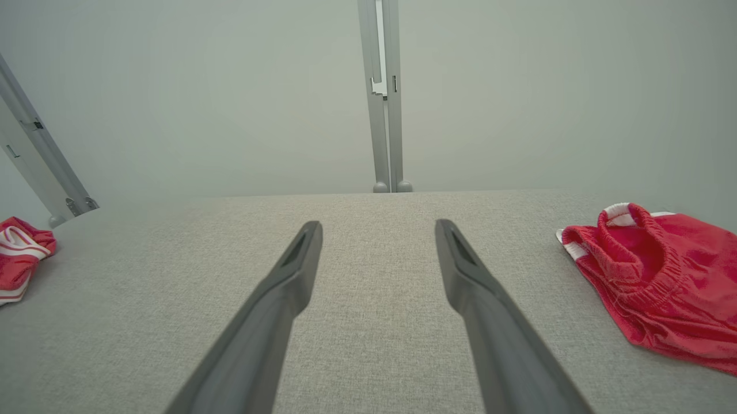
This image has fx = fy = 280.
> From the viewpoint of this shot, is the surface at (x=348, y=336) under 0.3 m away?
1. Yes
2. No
1
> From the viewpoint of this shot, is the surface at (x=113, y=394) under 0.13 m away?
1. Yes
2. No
2
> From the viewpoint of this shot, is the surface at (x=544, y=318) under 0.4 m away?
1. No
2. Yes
2
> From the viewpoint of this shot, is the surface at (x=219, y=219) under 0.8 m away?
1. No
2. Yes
2
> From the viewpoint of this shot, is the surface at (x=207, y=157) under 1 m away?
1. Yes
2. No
1
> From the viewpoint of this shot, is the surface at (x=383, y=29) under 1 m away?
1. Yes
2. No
1
